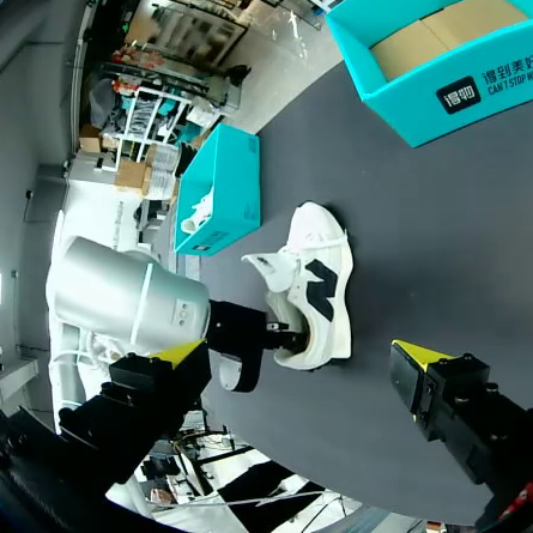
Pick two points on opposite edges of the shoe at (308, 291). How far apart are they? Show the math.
True span ≈ 22.6 cm
Endpoints: (290, 233), (330, 358)
Span in the image = √((330 − 290)² + (358 − 233)²) = 131 px
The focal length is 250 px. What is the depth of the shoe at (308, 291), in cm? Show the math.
Distance from the camera = focal length × true span ÷ span in the image = 250 × 22.6 ÷ 131 = 43.1 cm
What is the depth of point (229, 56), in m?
3.71
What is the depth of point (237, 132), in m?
0.66
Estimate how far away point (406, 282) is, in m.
0.34
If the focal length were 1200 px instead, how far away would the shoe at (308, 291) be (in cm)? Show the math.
Distance from the camera = focal length × true span ÷ span in the image = 1200 × 22.6 ÷ 131 = 207.0 cm
